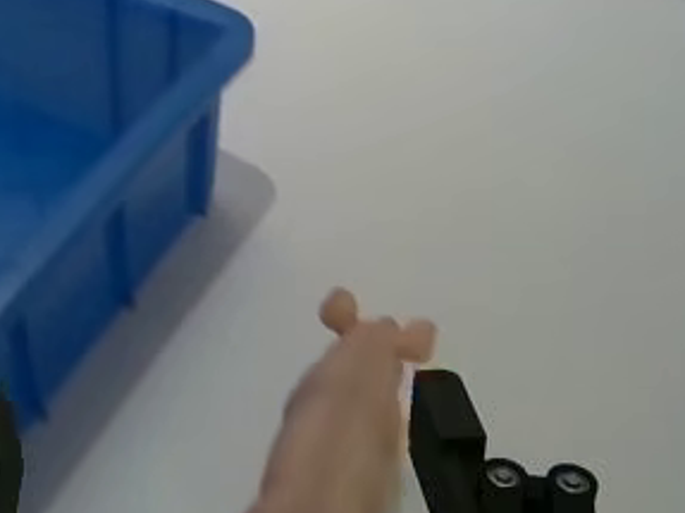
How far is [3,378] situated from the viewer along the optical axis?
23.1 centimetres

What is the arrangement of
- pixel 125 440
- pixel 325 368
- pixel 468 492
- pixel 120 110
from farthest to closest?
pixel 120 110 > pixel 125 440 > pixel 325 368 > pixel 468 492

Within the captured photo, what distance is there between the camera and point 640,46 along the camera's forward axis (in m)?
0.42

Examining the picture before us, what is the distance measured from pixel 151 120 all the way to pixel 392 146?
13.3 centimetres

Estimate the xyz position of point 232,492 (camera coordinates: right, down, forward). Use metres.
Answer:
(-0.031, 0.064, 0.262)

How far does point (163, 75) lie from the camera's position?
307mm

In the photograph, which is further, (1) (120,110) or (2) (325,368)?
(1) (120,110)

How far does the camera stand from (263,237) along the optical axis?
0.32 meters

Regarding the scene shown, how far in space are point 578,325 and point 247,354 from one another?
0.352 feet

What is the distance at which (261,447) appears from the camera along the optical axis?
0.893 feet

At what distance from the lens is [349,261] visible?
0.32 m

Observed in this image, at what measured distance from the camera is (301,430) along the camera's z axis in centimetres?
22.6

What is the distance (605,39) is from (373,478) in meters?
0.27

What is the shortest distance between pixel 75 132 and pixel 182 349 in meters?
0.10

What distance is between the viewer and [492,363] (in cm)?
30.4

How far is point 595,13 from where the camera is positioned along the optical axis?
0.44m

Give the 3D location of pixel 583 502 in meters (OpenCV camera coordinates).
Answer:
(0.036, 0.038, 0.157)

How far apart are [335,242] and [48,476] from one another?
12.5cm

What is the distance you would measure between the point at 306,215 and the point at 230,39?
7.8 centimetres

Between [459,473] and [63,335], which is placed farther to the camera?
[63,335]

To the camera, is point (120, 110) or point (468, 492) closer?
point (468, 492)

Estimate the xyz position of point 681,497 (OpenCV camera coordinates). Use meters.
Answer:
(0.091, 0.065, 0.283)

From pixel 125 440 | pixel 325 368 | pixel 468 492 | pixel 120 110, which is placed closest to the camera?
pixel 468 492
